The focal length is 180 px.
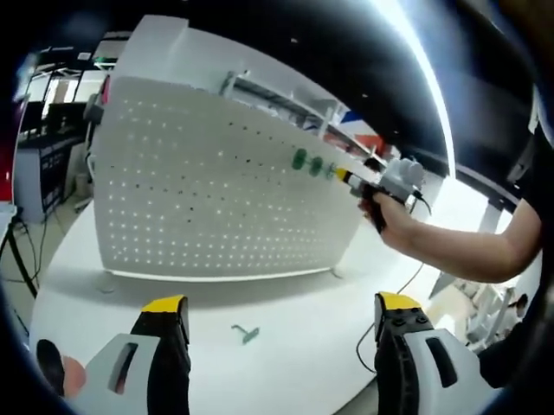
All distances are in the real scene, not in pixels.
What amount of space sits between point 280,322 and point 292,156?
1.129ft

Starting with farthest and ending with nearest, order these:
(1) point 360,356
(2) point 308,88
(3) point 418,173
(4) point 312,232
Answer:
1. (2) point 308,88
2. (4) point 312,232
3. (1) point 360,356
4. (3) point 418,173

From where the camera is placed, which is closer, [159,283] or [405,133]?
[159,283]

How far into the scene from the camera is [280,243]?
0.441 m

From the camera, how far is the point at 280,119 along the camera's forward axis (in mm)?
298

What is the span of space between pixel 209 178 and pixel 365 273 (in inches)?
27.39

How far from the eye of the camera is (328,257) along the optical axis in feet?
1.919

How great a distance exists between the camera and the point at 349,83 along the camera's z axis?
240.2 centimetres

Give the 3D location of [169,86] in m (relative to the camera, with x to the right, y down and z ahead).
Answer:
(-0.161, -0.183, 0.186)

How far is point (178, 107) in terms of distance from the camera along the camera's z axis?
21.1 cm

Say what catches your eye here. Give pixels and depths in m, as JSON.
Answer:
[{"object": "white worktop", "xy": [294, 362], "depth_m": 0.254}, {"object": "spare green hook", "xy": [246, 334], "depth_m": 0.287}, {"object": "white pegboard", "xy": [207, 190], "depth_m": 0.296}]

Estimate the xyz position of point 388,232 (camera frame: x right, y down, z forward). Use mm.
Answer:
(194, 37, 288)

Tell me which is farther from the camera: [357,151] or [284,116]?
[357,151]

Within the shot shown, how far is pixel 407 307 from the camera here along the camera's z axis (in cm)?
6.9

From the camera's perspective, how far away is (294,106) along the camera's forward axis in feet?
7.929

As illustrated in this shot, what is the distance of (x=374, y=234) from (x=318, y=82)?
9.234 ft

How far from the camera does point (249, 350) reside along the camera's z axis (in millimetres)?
256

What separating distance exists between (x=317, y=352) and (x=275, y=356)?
0.091 metres
